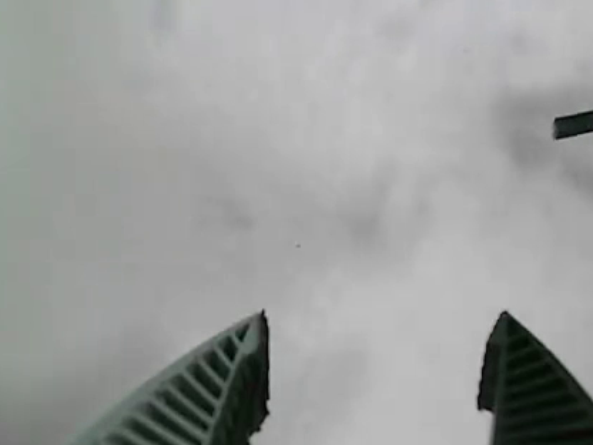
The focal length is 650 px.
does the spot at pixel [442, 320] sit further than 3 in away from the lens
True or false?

True

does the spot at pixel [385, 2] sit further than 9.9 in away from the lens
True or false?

False

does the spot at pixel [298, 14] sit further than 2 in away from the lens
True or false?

True

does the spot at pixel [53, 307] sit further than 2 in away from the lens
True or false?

True

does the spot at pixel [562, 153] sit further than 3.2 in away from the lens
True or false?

True

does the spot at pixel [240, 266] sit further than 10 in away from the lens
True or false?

False

